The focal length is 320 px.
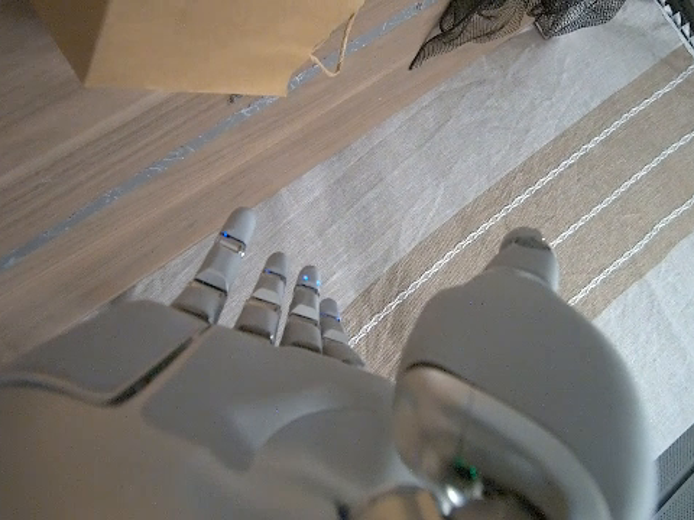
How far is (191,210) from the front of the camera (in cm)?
45.8

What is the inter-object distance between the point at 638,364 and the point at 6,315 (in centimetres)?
102.9

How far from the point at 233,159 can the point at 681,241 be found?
34.99 inches

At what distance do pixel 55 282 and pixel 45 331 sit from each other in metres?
0.163

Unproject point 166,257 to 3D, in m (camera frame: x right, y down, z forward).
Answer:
(-0.300, -0.002, 0.546)

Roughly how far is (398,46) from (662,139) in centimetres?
65.7

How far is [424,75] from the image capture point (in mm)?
571

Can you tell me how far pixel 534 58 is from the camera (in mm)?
680

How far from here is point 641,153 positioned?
672 millimetres

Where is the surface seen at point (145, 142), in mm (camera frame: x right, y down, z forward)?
(-178, -96, 293)

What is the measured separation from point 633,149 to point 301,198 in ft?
2.303

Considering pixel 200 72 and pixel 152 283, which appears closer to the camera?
pixel 200 72

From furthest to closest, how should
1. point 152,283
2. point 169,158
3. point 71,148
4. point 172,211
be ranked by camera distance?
1. point 152,283
2. point 172,211
3. point 169,158
4. point 71,148

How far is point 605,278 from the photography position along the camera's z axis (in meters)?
0.638

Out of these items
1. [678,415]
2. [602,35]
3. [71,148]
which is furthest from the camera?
[602,35]

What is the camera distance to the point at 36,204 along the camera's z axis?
27.5 cm

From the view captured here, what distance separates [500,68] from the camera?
673 mm

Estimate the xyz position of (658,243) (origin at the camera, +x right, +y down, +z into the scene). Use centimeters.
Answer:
(65.1, -3.1, 65.7)

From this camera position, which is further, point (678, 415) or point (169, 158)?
point (678, 415)

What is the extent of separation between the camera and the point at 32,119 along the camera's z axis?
0.214 meters

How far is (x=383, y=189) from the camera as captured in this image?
625 mm

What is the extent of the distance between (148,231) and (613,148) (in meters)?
0.874

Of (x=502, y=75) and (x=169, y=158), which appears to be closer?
(x=169, y=158)
